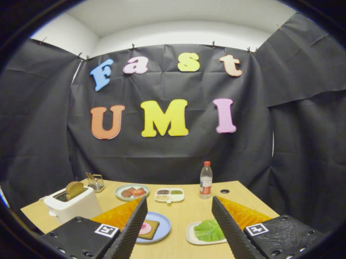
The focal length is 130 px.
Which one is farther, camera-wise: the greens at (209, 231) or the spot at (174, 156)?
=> I'd go with the spot at (174, 156).
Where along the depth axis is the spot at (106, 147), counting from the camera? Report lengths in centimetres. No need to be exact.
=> About 98 cm.
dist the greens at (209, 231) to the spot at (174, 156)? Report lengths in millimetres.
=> Just about 695 mm.
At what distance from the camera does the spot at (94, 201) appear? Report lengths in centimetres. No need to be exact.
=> I'd estimate 36 cm.
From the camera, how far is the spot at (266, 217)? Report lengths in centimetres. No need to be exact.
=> That's 6 cm.
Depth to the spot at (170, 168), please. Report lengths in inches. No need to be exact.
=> About 38 in from the camera.
